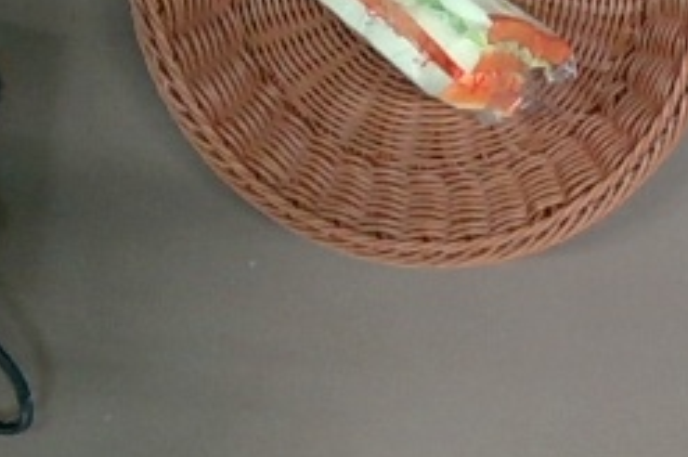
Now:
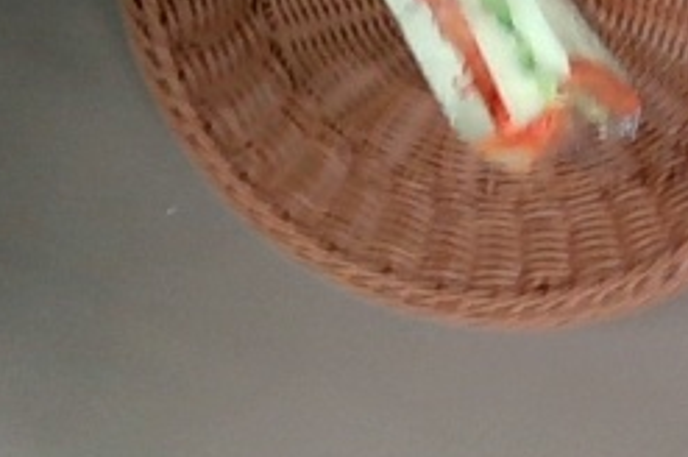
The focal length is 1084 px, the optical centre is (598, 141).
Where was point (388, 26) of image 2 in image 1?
[365, 56]
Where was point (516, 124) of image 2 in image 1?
[468, 75]
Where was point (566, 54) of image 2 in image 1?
[486, 13]
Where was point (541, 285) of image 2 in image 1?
[545, 213]
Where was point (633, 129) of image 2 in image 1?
[575, 72]
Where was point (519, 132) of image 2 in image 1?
[474, 83]
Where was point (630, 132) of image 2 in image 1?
[573, 74]
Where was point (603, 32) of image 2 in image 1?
[524, 5]
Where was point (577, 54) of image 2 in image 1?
[496, 13]
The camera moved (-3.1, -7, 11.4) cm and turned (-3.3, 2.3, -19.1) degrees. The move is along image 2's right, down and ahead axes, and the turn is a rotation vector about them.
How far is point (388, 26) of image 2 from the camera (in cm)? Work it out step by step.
In image 1: (365, 56)
Lens distortion: small
Without the rotation = (365, 56) rotated by (3.3, -2.3, 19.1) degrees = (370, -87)
Disparity in y = -87 - 26 = -113 px
Pixels from centre = -87 - 141 = -228 px
Depth = (focal length * move down - pixels from centre * move ahead) / disparity = (1084 * (-7) - (-228) * 11.4) / (-113) = (-7588 - (-2599.2)) / (-113) = -4988.8 / (-113) = 44.1 cm
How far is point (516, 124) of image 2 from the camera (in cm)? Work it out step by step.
In image 1: (468, 75)
Lens distortion: small
Without the rotation = (468, 75) rotated by (3.3, -2.3, 19.1) degrees = (463, -34)
Disparity in y = -34 - 124 = -158 px
Pixels from centre = -34 - 141 = -175 px
Depth = (focal length * move down - pixels from centre * move ahead) / disparity = (1084 * (-7) - (-175) * 11.4) / (-158) = (-7588 - (-1995)) / (-158) = -5593 / (-158) = 35.4 cm
